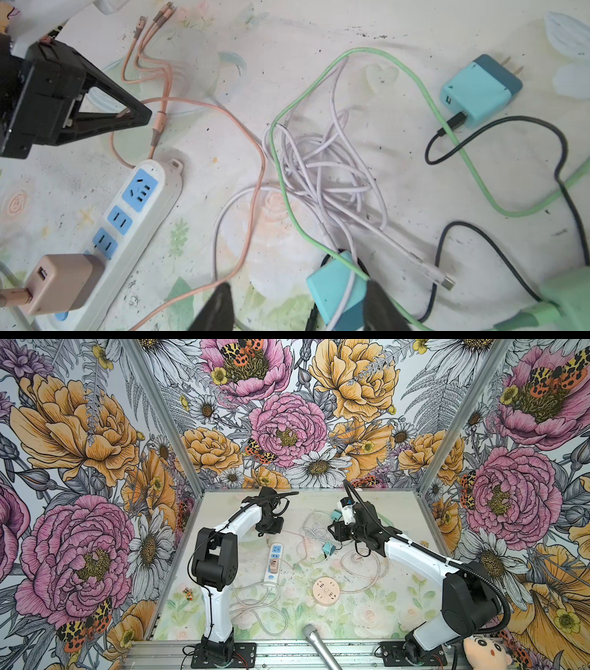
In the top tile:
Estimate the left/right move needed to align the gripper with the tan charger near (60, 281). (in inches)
7.7 inches to the left.
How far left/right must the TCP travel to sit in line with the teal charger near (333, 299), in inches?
1.1 inches to the right.
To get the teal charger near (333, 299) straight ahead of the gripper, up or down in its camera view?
Down.
